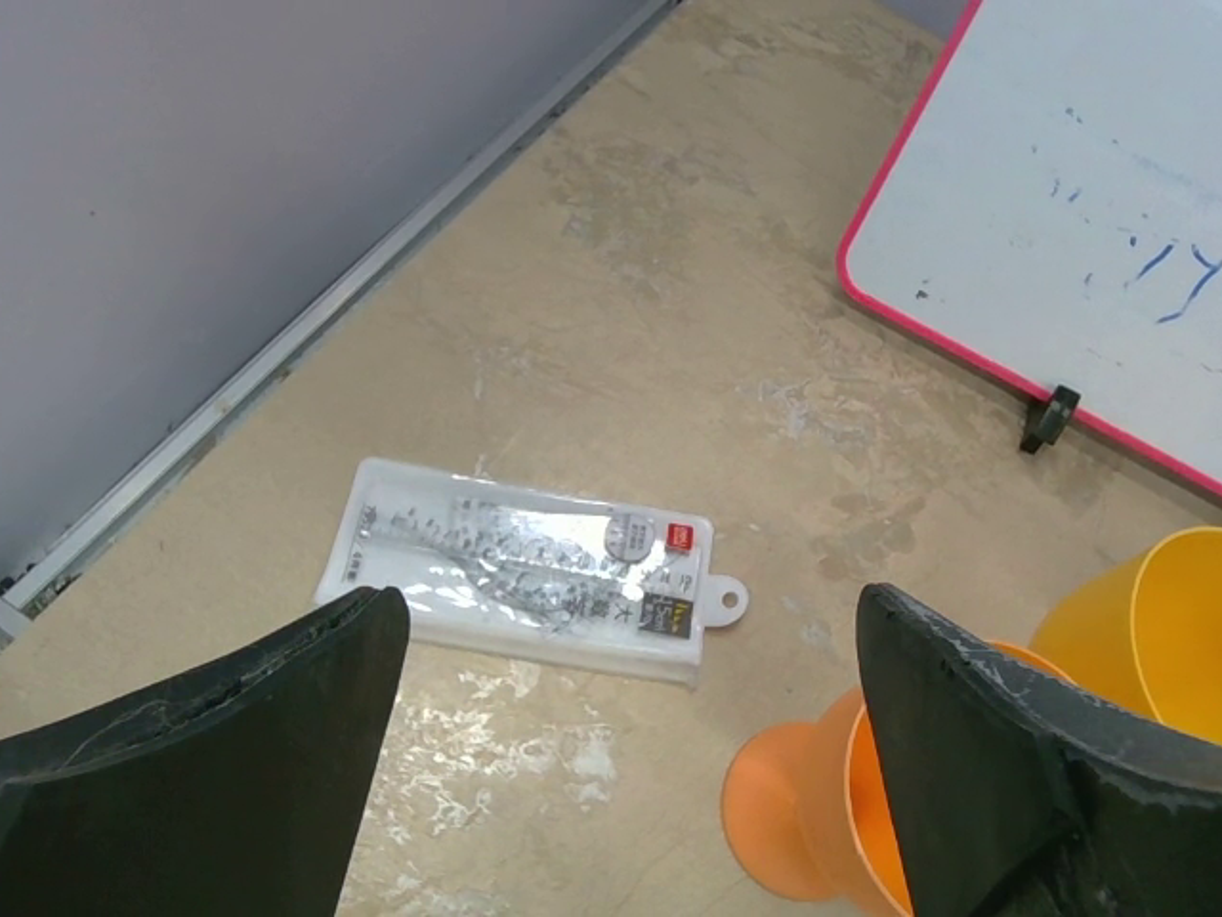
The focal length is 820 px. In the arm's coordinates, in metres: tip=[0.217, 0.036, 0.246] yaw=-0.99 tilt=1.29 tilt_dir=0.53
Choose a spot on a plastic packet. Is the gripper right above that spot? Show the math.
Plastic packet: at (548, 577)
Spot straight below the gripper: (561, 756)
Error right in the picture ≈ -0.011 m
Error up in the picture ≈ 0.079 m
Picture right, in the arm's axes = (cos(yaw), sin(yaw)) = (cos(-0.99), sin(-0.99)) = (0.549, -0.836)
Picture up, in the arm's axes = (-sin(yaw), cos(yaw)) = (0.836, 0.549)
Move = error right × picture right + error up × picture up = -0.011 × (0.549, -0.836) + 0.079 × (0.836, 0.549) = (0.060, 0.053) m
Target = tip + move = (0.217, 0.036) + (0.060, 0.053) = (0.277, 0.089) m
Distance to move = √(0.060² + 0.053²) = 0.080 m
Lined up (within 0.02 m)? 0.080 ≥ 0.02, so no
